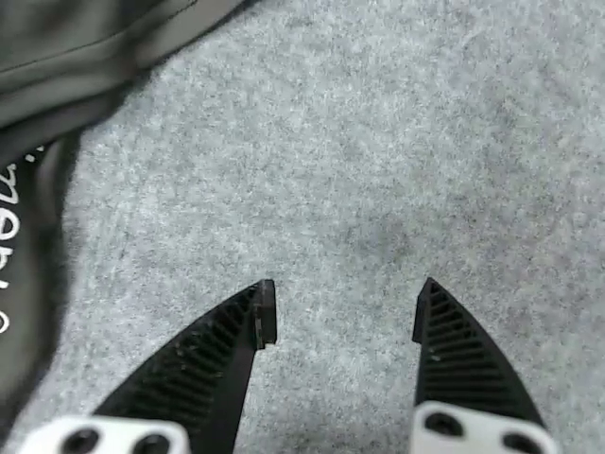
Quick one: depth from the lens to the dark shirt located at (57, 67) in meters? About 0.159 m
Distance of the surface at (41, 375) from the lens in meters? About 0.191 m
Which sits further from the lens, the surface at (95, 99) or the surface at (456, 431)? The surface at (95, 99)
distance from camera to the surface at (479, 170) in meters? About 0.199 m
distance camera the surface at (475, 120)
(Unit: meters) About 0.197 m
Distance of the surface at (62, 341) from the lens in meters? About 0.193 m
